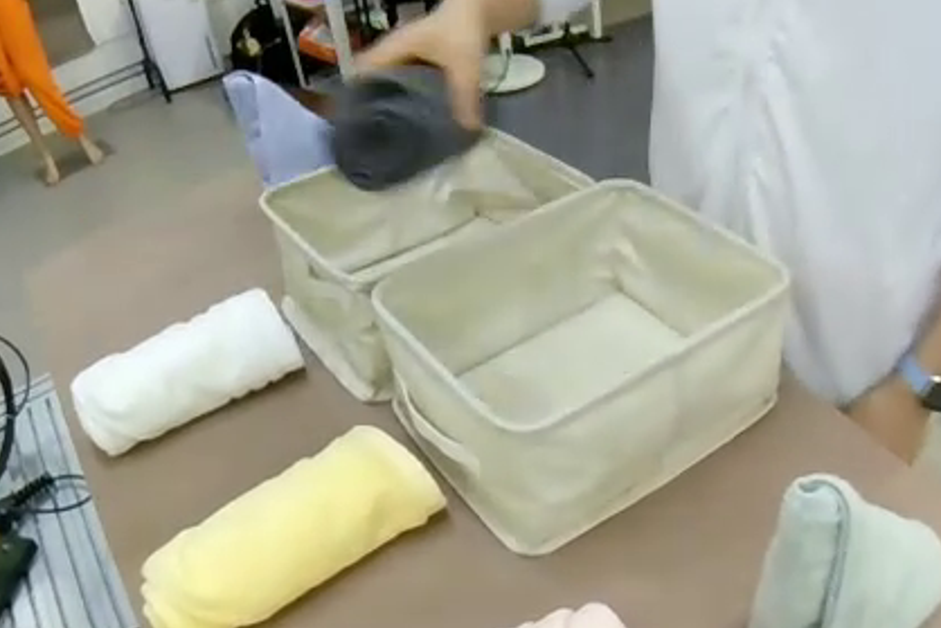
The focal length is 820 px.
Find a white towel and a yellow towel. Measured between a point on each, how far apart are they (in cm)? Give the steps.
White towel: at (228, 352), depth ≈ 74.3 cm
Yellow towel: at (298, 530), depth ≈ 57.3 cm
Difference in the image plane ≈ 16.2 cm
Depth difference = 74.3 − 57.3 = 17.0 cm
Total distance = √(difference in the image plane² + depth difference²) = √(16.2² + 17.0²) = 23.5 cm
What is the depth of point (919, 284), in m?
0.585
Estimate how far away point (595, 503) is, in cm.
58.2
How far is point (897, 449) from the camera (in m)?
0.647
